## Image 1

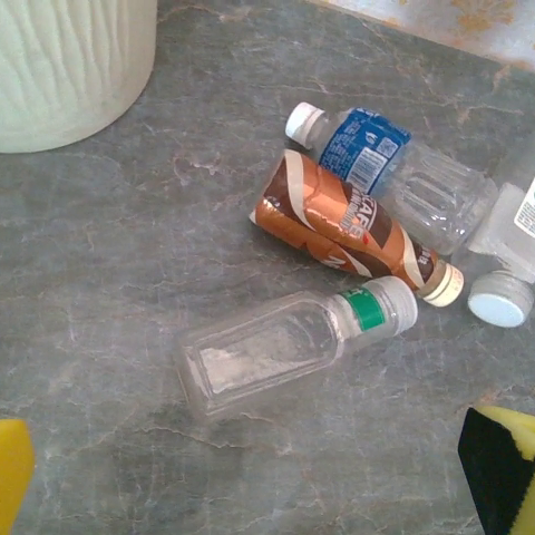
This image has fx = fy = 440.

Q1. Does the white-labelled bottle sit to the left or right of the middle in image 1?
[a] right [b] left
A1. a

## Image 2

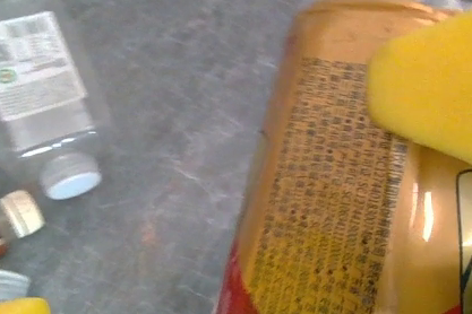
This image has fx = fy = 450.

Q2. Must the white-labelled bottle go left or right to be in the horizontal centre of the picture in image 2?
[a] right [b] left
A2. a

